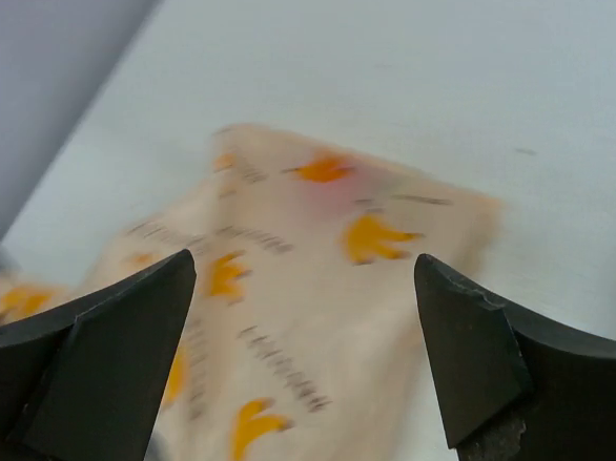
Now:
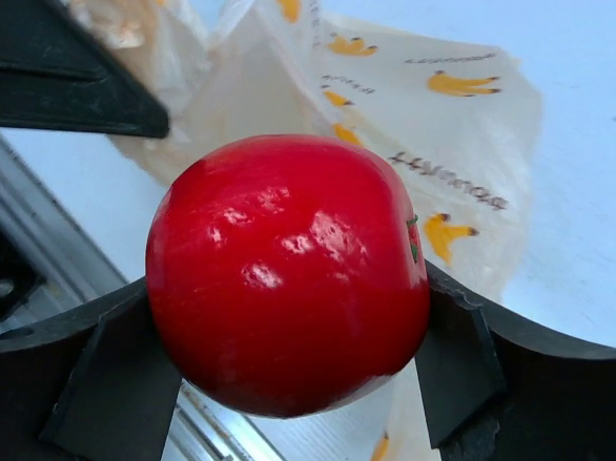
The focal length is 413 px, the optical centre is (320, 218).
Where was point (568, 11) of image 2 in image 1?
[482, 63]
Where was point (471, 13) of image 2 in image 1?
[394, 89]
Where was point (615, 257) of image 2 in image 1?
[569, 303]
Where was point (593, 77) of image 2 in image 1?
[517, 120]
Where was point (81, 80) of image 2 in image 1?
out of view
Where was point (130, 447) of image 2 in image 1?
on the gripper
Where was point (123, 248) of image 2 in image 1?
hidden
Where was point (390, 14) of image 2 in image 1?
[325, 110]
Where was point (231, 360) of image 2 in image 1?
out of view
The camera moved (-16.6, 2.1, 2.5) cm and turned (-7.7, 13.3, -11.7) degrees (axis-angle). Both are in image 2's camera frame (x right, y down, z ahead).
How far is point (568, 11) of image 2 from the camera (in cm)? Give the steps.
Same point in image 1: (482, 63)
Lens distortion: small
Corrected for the turn = (482, 63) rotated by (7.7, -13.3, 11.7) degrees = (418, 37)
Disparity in x = 418 − 568 = -150 px
Pixels from centre = 418 − 320 = 98 px
Depth = (focal length × move right − pixels from centre × move ahead) / disparity = (413 × (-16.6) − 98 × 2.5) / (-150) = (-6855.8 − 245) / (-150) = -7100.8 / (-150) = 47.3 cm
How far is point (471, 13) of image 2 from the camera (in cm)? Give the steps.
Same point in image 1: (394, 89)
Lens distortion: small
Corrected for the turn = (394, 89) rotated by (7.7, -13.3, 11.7) degrees = (330, 38)
Disparity in x = 330 − 471 = -141 px
Pixels from centre = 330 − 320 = 10 px
Depth = (focal length × move right − pixels from centre × move ahead) / disparity = (413 × (-16.6) − 10 × 2.5) / (-141) = (-6855.8 − 25) / (-141) = -6880.8 / (-141) = 48.8 cm
